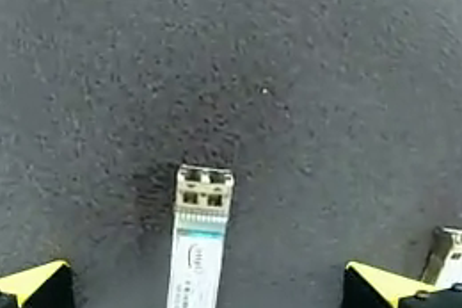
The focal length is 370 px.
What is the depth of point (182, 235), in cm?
9.6
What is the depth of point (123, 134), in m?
0.10
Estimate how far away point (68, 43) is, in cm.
9.9
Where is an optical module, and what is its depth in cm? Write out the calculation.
Position in the image: (198, 262)
Opposite edges: (170, 257), (220, 262)
Span in pixels = sqrt((220 - 170)**2 + (262 - 257)**2) = 50 px
Actual span ~ 1.3 cm
Depth = focal length * actual span / span in pixels = 370 * 1.3 / 50 = 9.6 cm
